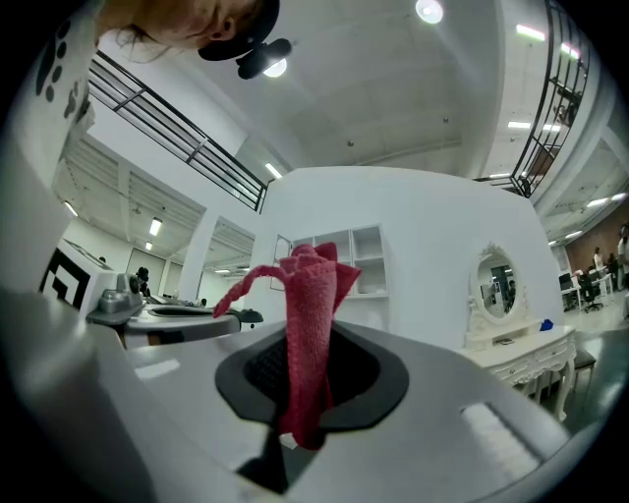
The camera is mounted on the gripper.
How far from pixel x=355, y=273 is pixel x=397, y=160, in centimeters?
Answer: 554.9
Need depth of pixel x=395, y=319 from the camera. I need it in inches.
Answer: 43.4
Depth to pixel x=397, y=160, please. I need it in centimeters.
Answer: 411.6
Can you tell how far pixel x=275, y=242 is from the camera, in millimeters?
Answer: 1405
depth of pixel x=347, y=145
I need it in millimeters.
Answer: 3996
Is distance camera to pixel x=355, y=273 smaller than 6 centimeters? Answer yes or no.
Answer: no
